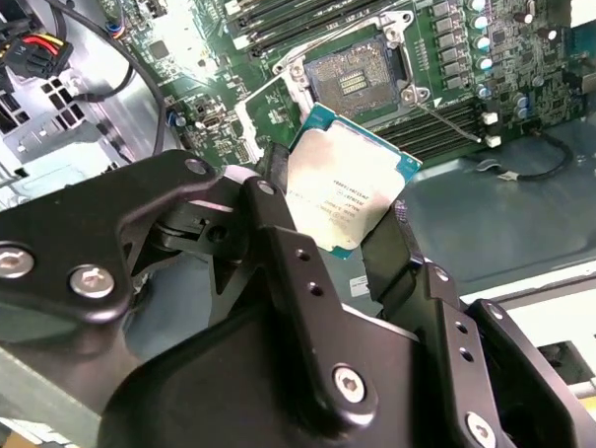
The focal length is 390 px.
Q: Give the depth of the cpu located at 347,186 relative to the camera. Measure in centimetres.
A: Approx. 14.6 centimetres.
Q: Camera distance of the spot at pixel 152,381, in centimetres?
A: Approx. 5.6 centimetres.
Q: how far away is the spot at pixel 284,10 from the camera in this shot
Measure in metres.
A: Approx. 0.256 metres.
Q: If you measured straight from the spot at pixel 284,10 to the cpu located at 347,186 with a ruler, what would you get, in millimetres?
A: Approx. 171 millimetres.
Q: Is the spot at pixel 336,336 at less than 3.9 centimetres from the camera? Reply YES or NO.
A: NO.
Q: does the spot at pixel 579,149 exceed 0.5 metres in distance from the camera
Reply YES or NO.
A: NO.
